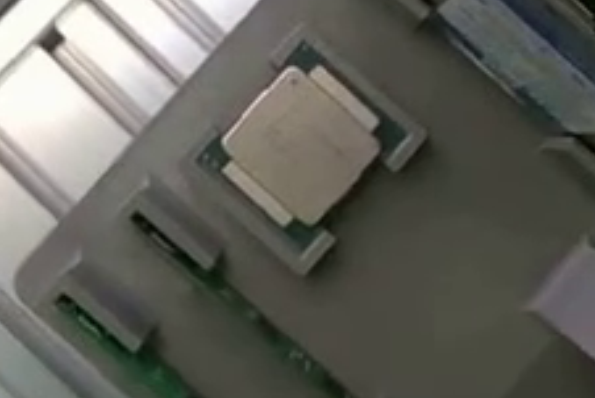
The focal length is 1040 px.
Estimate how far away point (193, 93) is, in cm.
36.4
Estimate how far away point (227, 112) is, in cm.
36.3
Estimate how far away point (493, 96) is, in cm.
36.6
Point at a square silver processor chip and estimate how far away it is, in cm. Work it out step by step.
Position in the image: (301, 143)
Opposite edges: (255, 100), (346, 191)
Span in pixels = sqrt((346 - 255)^2 + (191 - 100)^2) = 129 px
Actual span: about 4.3 cm
Distance from the camera = focal length * actual span / span in pixels = 1040 * 4.3 / 129 = 34.7 cm
